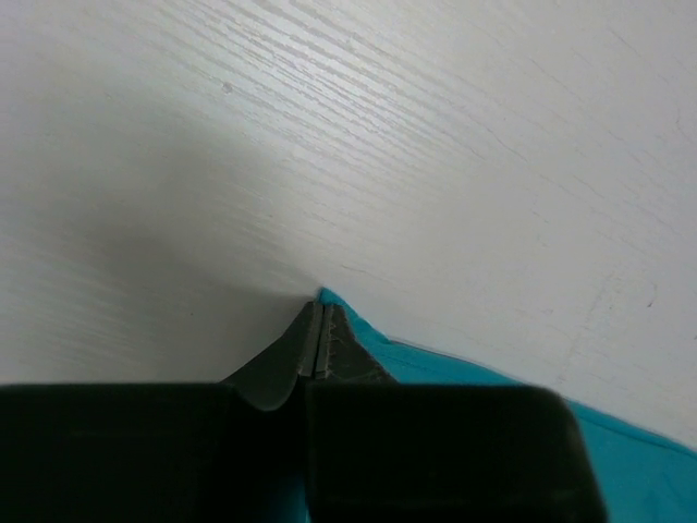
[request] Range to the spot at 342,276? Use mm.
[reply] About 152 millimeters from the camera.
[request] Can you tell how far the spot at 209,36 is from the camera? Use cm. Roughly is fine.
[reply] 12 centimeters from the camera.
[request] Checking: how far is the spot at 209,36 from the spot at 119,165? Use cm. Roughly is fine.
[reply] Around 4 centimeters.
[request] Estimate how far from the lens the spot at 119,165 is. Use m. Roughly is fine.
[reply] The spot at 119,165 sits about 0.12 meters away.
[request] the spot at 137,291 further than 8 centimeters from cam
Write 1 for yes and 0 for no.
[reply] 1
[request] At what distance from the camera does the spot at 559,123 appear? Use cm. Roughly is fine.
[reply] I'd say 16 centimeters.
